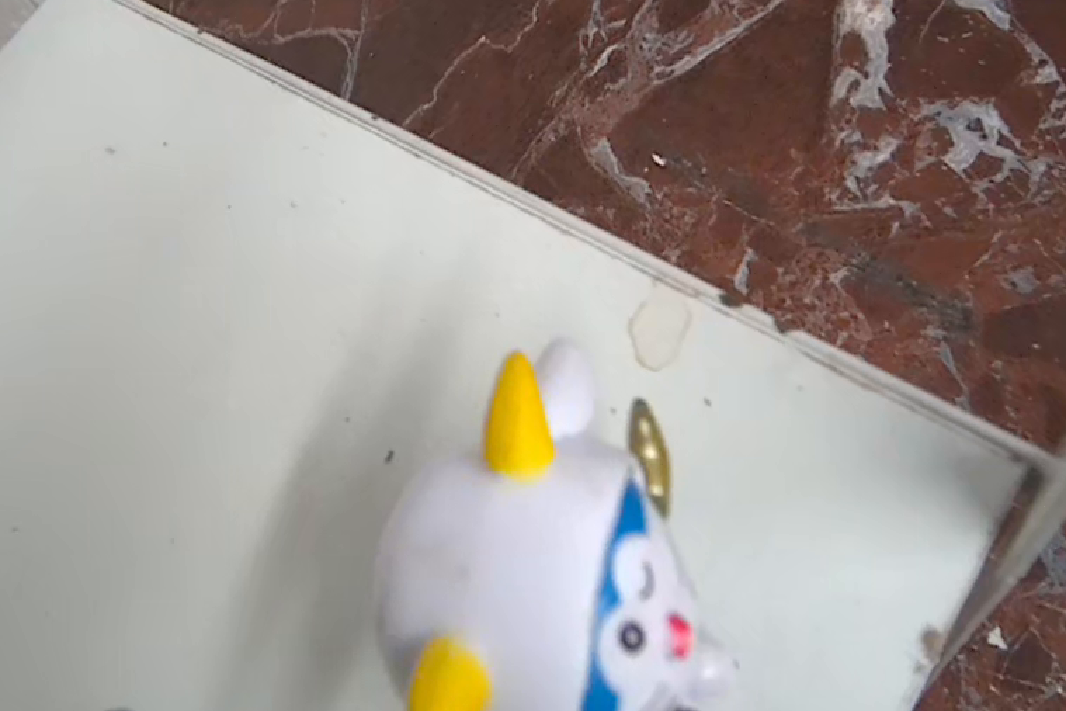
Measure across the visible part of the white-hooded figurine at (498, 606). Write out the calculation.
Actual span ≈ 2.6 cm
Edges: (379, 635), (680, 564)
Apparent span = √((680 − 379)² + (635 − 564)²) = 309 px
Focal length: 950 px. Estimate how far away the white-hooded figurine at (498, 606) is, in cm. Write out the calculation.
Depth = focal length × actual span ÷ apparent span = 950 × 2.6 ÷ 309 = 8.0 cm
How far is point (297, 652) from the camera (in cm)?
12.3
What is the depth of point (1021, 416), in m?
0.253
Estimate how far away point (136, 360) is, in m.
0.155
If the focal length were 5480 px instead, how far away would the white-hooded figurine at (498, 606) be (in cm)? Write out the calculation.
Depth = focal length × actual span ÷ apparent span = 5480 × 2.6 ÷ 309 = 46.1 cm
